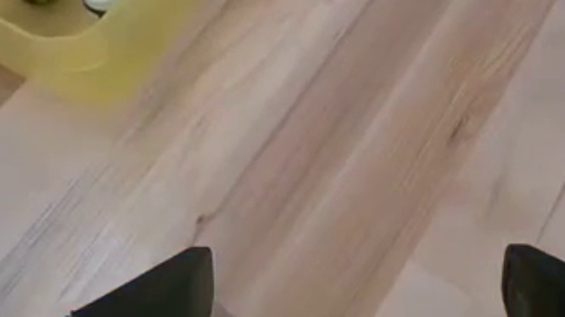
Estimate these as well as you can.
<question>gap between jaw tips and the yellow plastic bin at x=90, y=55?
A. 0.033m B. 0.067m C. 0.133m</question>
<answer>C. 0.133m</answer>
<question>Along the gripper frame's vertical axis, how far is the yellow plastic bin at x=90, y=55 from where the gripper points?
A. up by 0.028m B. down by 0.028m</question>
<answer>A. up by 0.028m</answer>
